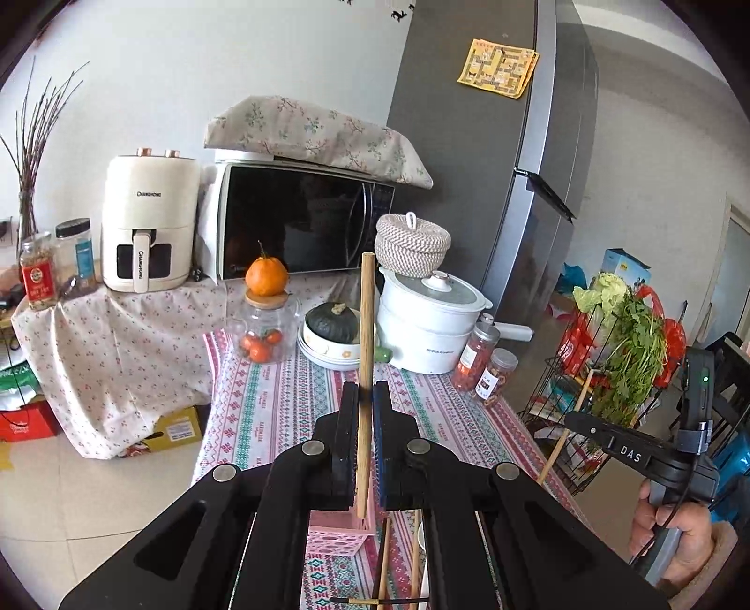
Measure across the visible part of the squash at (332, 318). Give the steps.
Actual size ~ 7.8 cm
Opposite edges: (330, 341), (334, 302)
Size in pixels = sqrt((334 - 330)**2 + (341 - 302)**2) = 39 px
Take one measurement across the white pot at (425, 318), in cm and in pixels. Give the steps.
Actual size ~ 22.0 cm
Opposite edges: (430, 373), (436, 271)
Size in pixels = sqrt((436 - 430)**2 + (373 - 271)**2) = 102 px
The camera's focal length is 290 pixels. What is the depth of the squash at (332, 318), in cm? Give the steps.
Distance from the camera = focal length * actual size / size in pixels = 290 * 7.8 / 39 = 58.0 cm
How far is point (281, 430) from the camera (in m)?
0.408
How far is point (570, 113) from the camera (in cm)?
60.1
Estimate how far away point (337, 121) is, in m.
0.515
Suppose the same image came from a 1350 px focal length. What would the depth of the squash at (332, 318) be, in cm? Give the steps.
Distance from the camera = focal length * actual size / size in pixels = 1350 * 7.8 / 39 = 270.0 cm
